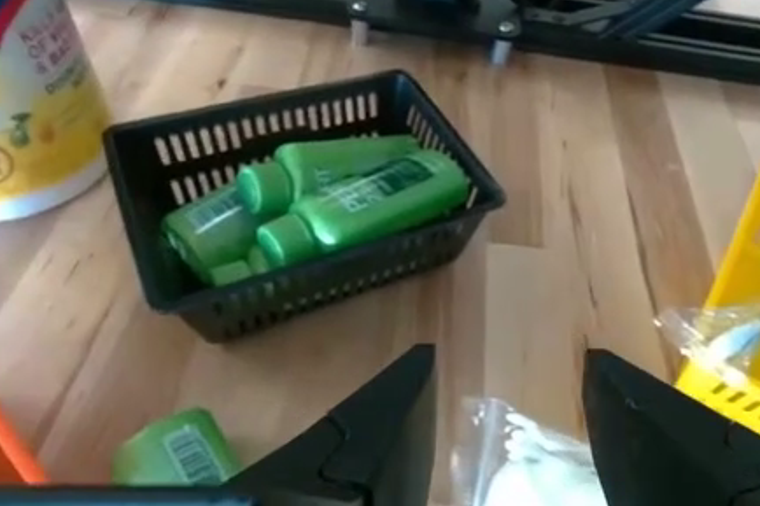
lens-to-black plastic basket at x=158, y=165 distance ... 27.2 cm.
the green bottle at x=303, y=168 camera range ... 25.6 cm.
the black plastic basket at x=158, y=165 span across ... 15.3 cm.
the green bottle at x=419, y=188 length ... 9.8 cm.
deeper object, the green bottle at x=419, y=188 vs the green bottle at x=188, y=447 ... The green bottle at x=419, y=188.
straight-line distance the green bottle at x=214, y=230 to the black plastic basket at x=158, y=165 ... 5.0 cm.
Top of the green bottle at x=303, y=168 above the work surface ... 5.5 cm.
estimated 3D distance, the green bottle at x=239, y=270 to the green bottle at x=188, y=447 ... 8.2 cm.
